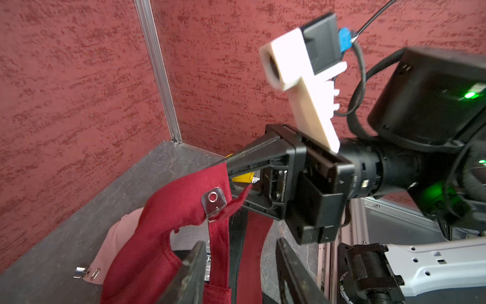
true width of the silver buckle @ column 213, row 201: 1.7 cm
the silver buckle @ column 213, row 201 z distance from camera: 12.3 cm
